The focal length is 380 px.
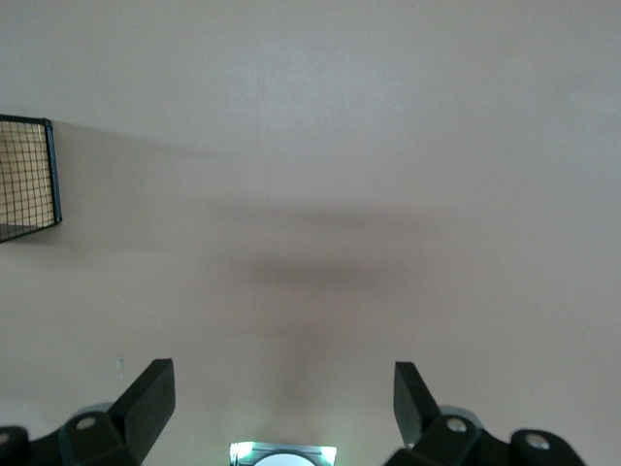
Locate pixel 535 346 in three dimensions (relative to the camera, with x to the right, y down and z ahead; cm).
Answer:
(38.9, 19.5, 65.1)

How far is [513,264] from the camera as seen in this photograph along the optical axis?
61.4 centimetres

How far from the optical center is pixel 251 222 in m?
0.590

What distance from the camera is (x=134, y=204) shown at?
581mm

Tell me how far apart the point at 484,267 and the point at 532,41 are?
1.122 feet

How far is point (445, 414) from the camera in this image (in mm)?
117

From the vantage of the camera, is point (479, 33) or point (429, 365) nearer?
point (479, 33)

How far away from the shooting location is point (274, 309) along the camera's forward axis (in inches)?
24.69

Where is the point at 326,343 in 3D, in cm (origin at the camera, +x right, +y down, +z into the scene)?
(2.3, 18.6, 64.4)

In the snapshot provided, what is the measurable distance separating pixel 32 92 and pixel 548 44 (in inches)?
29.41

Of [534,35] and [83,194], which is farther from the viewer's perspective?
[83,194]

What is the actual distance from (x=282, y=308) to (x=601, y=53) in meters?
0.609

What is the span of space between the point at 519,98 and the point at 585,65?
101mm

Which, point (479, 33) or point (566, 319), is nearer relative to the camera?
point (479, 33)

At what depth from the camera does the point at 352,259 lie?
0.608 metres

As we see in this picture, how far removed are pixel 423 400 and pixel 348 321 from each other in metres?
0.526

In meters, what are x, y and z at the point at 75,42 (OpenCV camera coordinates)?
(-0.335, -0.271, 0.524)

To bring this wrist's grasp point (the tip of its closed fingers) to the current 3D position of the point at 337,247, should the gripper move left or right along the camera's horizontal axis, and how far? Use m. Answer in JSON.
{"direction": "right", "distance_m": 0.049}

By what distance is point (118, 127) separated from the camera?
0.553 m

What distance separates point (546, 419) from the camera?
0.690m

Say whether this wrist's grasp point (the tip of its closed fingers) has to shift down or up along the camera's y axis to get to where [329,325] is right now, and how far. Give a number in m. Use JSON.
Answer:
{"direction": "down", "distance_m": 0.094}

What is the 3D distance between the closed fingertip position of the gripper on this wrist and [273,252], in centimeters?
44.3

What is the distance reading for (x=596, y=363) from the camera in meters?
0.662

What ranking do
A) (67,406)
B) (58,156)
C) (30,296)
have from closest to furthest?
(58,156)
(30,296)
(67,406)

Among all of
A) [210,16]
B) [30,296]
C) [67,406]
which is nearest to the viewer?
[210,16]

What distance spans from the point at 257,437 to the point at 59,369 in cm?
37.0

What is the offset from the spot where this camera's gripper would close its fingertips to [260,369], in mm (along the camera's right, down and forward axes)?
(-81, 176, 491)
